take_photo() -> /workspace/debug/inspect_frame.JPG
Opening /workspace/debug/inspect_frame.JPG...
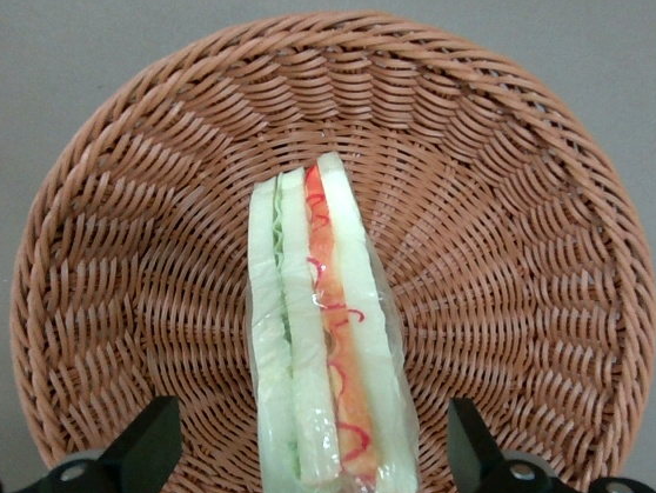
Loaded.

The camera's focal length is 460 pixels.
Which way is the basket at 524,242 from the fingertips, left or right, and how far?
Right: 0.106 m.
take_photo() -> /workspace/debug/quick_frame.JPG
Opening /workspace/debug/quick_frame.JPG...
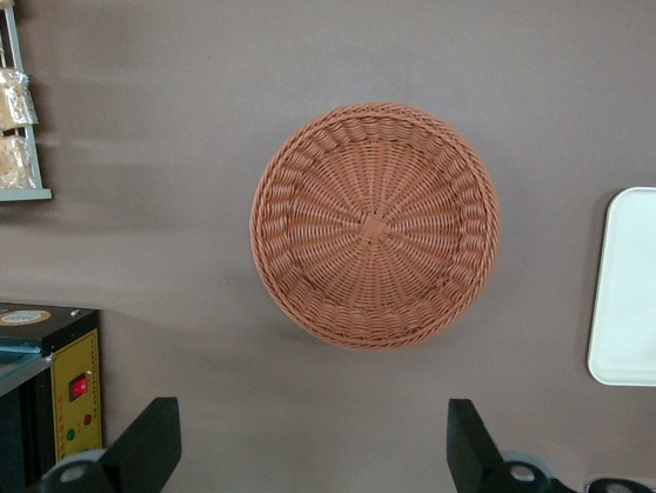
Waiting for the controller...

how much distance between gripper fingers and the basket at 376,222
0.426 m.
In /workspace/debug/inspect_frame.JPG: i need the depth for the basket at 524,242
0.244 m.
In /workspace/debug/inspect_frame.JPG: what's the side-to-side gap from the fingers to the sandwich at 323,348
Right: 0.003 m.
